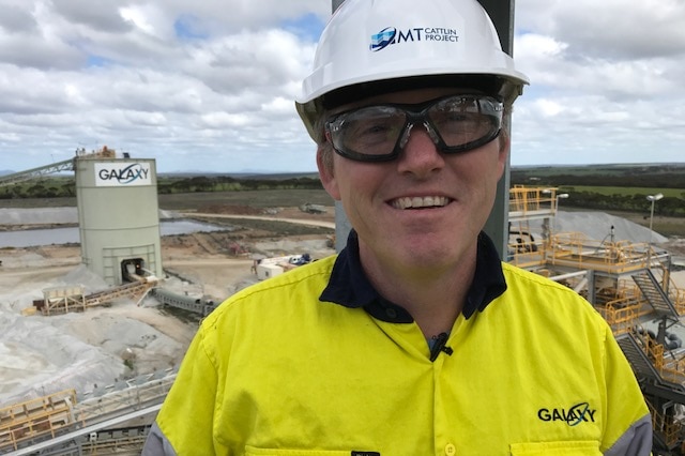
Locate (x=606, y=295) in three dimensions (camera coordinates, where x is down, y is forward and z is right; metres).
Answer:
(2.02, 14.93, 7.83)

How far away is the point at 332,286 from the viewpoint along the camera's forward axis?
2.04 m

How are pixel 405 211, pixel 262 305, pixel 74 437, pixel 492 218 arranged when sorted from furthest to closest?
pixel 74 437 > pixel 492 218 > pixel 262 305 > pixel 405 211

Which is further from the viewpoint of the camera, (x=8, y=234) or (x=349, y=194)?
(x=8, y=234)

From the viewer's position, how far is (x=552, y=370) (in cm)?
194

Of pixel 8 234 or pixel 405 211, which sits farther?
pixel 8 234

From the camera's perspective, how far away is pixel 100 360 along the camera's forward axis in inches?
690

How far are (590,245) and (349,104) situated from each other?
15.4m

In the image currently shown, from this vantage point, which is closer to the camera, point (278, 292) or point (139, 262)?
point (278, 292)

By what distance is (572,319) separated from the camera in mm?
2102

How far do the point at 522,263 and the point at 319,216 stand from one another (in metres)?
57.3

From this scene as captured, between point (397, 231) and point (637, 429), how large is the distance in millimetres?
1304

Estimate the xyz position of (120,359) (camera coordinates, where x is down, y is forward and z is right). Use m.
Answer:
(4.88, 18.72, -8.27)

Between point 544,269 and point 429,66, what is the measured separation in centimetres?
1396

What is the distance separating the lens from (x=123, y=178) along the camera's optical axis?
27359 millimetres

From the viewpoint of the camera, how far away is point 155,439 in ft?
6.61

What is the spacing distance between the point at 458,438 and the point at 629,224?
4876 cm

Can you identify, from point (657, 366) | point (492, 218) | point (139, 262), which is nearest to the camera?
point (492, 218)

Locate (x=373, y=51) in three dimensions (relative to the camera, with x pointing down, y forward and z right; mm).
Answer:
(-666, 1902, 115)

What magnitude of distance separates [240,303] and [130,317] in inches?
920

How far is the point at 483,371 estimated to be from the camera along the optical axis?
1884mm

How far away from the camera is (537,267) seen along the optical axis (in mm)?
14414

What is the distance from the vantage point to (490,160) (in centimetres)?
187
